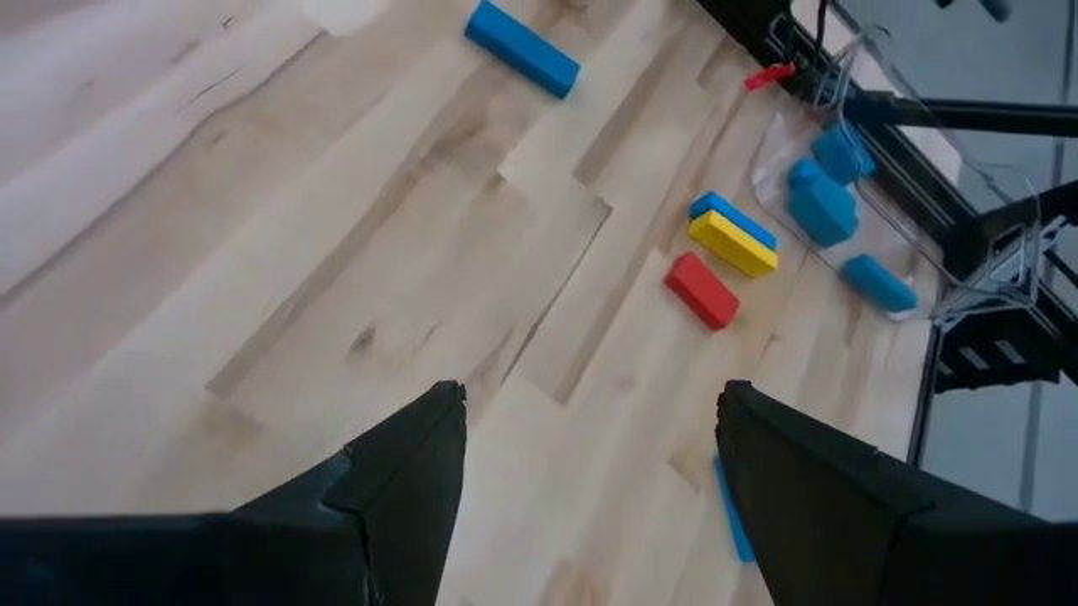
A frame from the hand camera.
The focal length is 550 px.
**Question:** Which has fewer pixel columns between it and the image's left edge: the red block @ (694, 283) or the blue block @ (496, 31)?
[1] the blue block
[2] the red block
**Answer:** 1

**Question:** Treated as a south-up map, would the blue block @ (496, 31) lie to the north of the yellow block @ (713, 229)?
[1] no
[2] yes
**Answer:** 1

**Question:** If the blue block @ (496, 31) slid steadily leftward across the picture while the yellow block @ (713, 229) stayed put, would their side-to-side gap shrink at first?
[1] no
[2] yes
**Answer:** 1

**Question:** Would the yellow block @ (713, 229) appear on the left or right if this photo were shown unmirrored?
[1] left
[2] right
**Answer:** 2

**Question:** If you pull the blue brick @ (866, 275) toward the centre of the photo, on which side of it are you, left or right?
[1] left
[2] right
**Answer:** 1

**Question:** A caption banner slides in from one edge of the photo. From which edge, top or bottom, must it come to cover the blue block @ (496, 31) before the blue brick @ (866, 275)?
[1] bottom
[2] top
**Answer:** 2

